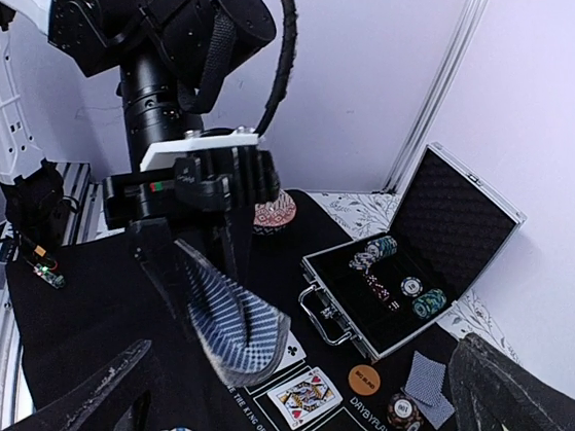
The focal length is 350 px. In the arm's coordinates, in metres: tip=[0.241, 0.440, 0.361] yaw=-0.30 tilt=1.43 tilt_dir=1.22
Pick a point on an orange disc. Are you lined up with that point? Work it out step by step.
Orange disc: pixel (363, 376)
Where the gripper would land if it went straight down: below the image
Gap right in the image ≈ 0.184 m
Gap up in the image ≈ 0.160 m
Image right, in the arm's axes = (cos(yaw), sin(yaw)) = (cos(-0.30), sin(-0.30)) = (0.955, -0.296)
Image up, in the arm's axes = (-sin(yaw), cos(yaw)) = (0.296, 0.955)
Move = gap right × image right + gap up × image up = 0.184 × (0.955, -0.296) + 0.160 × (0.296, 0.955) = (0.223, 0.098) m
New position = tip + move = (0.241, 0.440) + (0.223, 0.098) = (0.464, 0.538) m
Length of the move = √(0.223² + 0.098²) = 0.244 m
Lined up (within 0.02 m)? 0.244 ≥ 0.02, so no
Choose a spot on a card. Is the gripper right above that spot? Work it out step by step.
Card: pixel (306, 397)
Where the gripper would land if it went straight down: below the image
Gap right in the image ≈ 0.098 m
Gap up in the image ≈ 0.122 m
Image right, in the arm's axes = (cos(yaw), sin(yaw)) = (cos(-0.30), sin(-0.30)) = (0.955, -0.296)
Image up, in the arm's axes = (-sin(yaw), cos(yaw)) = (0.296, 0.955)
Move = gap right × image right + gap up × image up = 0.098 × (0.955, -0.296) + 0.122 × (0.296, 0.955) = (0.130, 0.088) m
New position = tip + move = (0.241, 0.440) + (0.130, 0.088) = (0.371, 0.528) m
Length of the move = √(0.130² + 0.088²) = 0.157 m
Lined up (within 0.02 m)? 0.157 ≥ 0.02, so no
